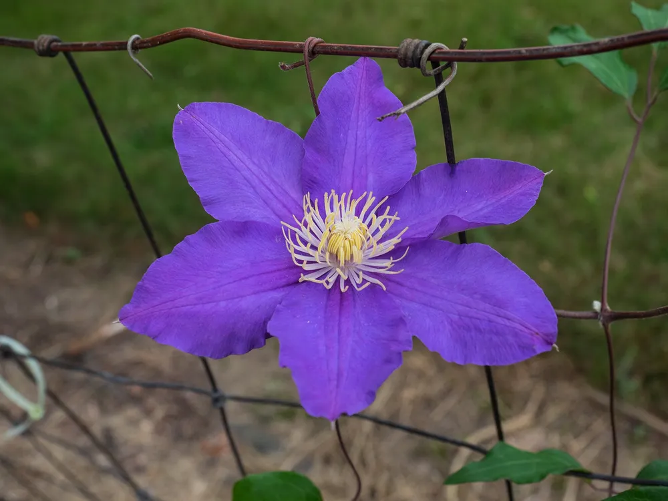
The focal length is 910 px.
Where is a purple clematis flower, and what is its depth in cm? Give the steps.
Location: (339, 248)
Endpoints: (186, 238), (540, 288)
Apparent size = √((540 − 186)² + (288 − 238)²) = 358 px
Actual size ≈ 11.6 cm
Distance = focal length × actual size / apparent size = 910 × 11.6 / 358 = 29.5 cm
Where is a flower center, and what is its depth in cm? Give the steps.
Location: (343, 240)
Endpoints: (285, 238), (407, 248)
Apparent size = √((407 − 285)² + (248 − 238)²) = 122 px
Actual size ≈ 4.0 cm
Distance = focal length × actual size / apparent size = 910 × 4.0 / 122 = 29.8 cm
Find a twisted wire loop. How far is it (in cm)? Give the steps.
Location: (420, 59)
Endpoints: (397, 117), (431, 43)
Apparent size = √((431 − 397)² + (117 − 43)²) = 81 px
Actual size ≈ 2.5 cm
Distance = focal length × actual size / apparent size = 910 × 2.5 / 81 = 28.1 cm
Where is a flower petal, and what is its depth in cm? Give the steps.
Location: (214, 290)
Endpoints: (132, 330), (288, 254)
Apparent size = √((288 − 132)² + (330 − 254)²) = 174 px
Actual size ≈ 5.6 cm
Distance = focal length × actual size / apparent size = 910 × 5.6 / 174 = 29.3 cm
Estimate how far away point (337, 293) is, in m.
0.300
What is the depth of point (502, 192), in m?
0.291
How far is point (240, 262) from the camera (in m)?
0.297
